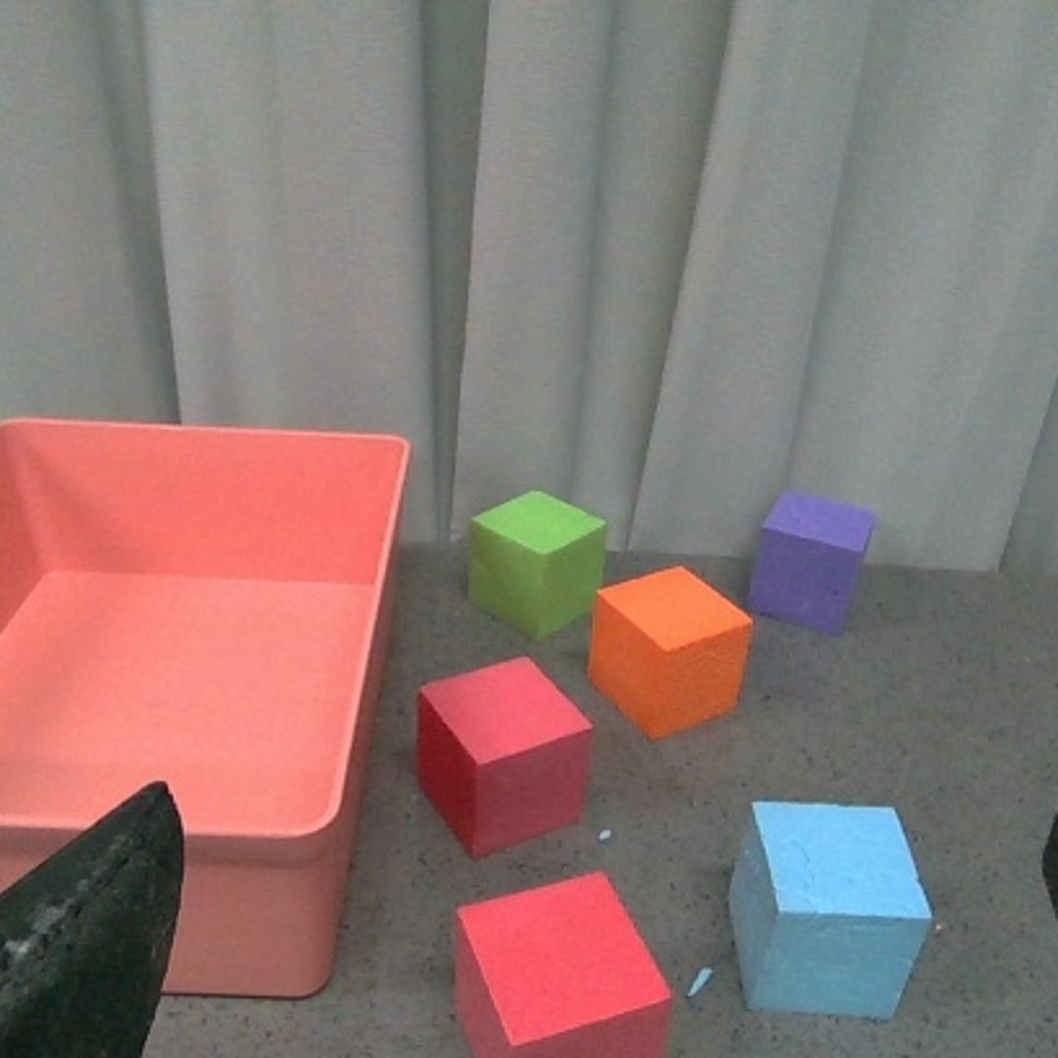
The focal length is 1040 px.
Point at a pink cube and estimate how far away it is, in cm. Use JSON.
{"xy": [503, 751], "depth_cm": 45.5}
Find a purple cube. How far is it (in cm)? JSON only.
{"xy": [813, 541], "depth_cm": 63.6}
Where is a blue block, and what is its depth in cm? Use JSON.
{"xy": [831, 917], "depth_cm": 38.5}
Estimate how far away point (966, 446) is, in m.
0.688
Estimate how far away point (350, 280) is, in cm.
64.1
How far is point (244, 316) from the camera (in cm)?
65.8
